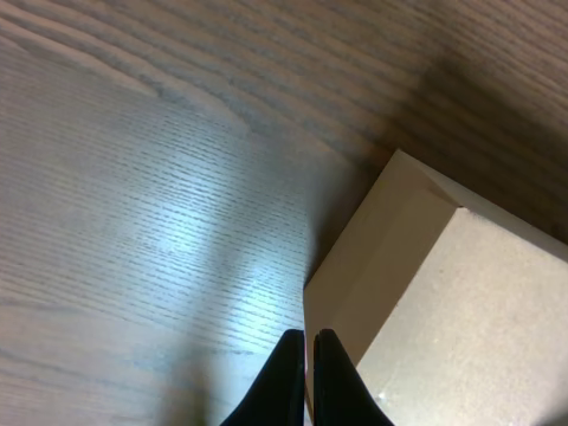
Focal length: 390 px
[request] Pixel x=245, y=214 or the container at pixel x=494, y=320: which one is nearer the camera?
A. pixel x=245, y=214 B. the container at pixel x=494, y=320
[reply] B
[request] Pixel x=436, y=121 or pixel x=399, y=212: which one is nearer the camera?
A. pixel x=399, y=212 B. pixel x=436, y=121
[reply] A
[request] The smooth table at pixel x=103, y=178 or pixel x=220, y=398: which one is nearer the camera?
A. the smooth table at pixel x=103, y=178 B. pixel x=220, y=398
[reply] A
[request] Pixel x=535, y=136 or pixel x=481, y=257: which one is nearer the camera?
A. pixel x=535, y=136 B. pixel x=481, y=257
[reply] B
